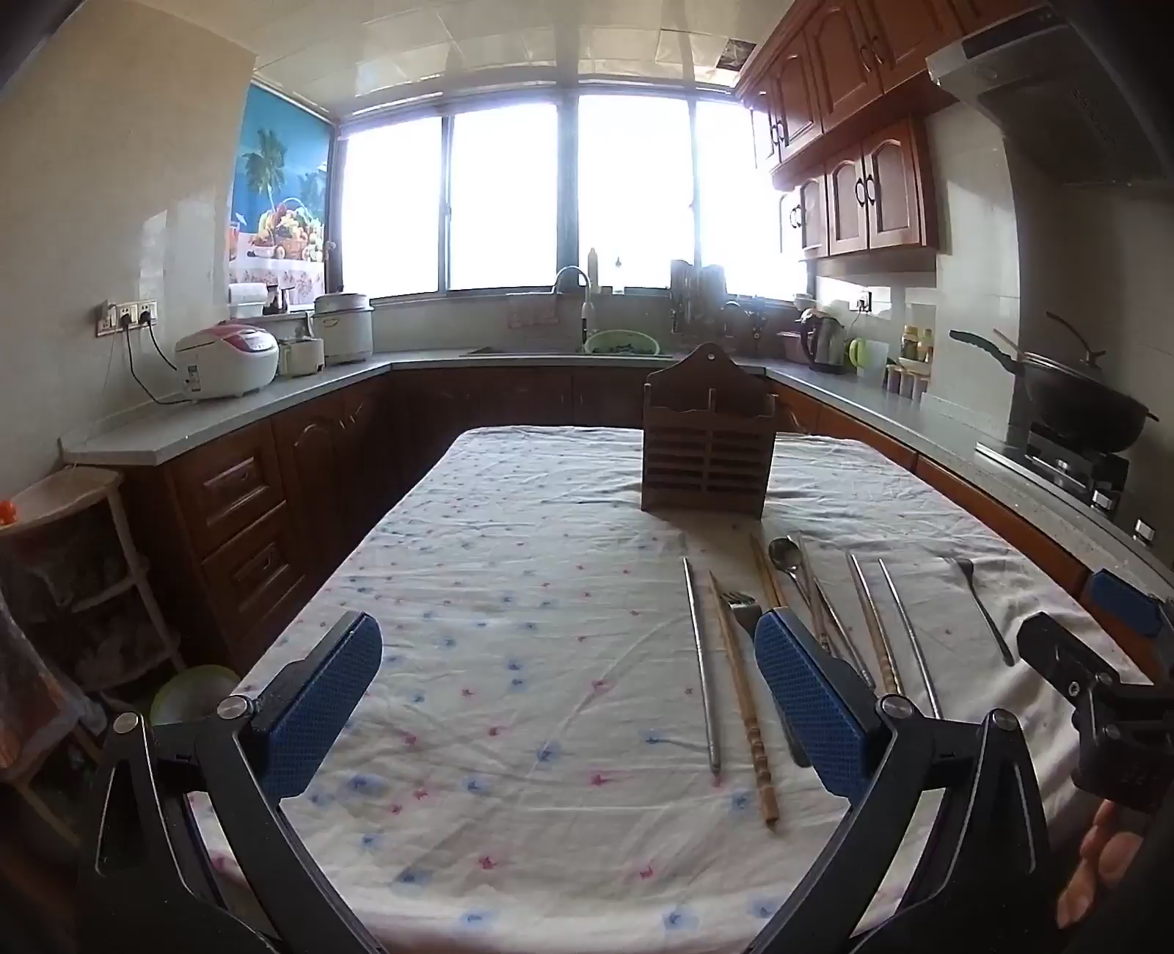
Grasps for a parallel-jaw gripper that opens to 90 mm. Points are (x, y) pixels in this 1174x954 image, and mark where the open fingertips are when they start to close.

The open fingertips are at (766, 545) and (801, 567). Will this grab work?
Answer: Yes

